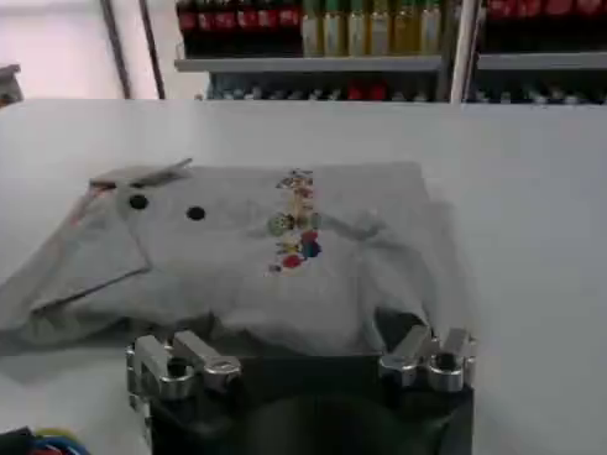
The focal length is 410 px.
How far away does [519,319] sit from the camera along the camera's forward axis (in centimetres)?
24.1

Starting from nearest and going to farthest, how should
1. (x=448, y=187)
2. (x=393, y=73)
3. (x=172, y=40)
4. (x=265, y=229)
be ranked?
(x=265, y=229) → (x=448, y=187) → (x=393, y=73) → (x=172, y=40)

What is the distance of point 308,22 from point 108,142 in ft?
3.130

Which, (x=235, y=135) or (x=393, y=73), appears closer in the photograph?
(x=235, y=135)

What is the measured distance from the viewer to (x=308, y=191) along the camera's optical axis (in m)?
0.348

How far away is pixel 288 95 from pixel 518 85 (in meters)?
0.779

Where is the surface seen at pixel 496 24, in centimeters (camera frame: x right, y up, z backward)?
(54.4, 57.3, -117.9)

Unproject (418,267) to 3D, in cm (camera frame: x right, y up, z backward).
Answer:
(7.1, -2.5, -25.6)

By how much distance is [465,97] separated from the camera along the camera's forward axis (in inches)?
46.70

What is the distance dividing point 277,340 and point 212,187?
18.3 centimetres

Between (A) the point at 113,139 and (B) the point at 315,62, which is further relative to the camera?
(B) the point at 315,62

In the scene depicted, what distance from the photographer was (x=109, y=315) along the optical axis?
0.752ft

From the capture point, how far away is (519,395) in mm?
199

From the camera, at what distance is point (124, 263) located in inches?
10.18

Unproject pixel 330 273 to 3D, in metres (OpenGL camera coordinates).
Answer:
(0.017, -0.029, -0.255)

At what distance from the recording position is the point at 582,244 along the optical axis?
0.301m

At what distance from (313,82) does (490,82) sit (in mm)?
611

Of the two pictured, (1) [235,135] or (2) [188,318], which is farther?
(1) [235,135]

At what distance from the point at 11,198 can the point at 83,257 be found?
0.702 feet

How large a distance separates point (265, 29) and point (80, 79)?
4.838 ft

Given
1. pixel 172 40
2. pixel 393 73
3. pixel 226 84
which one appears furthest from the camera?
pixel 172 40

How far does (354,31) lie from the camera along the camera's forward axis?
1265 millimetres

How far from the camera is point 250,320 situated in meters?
0.220
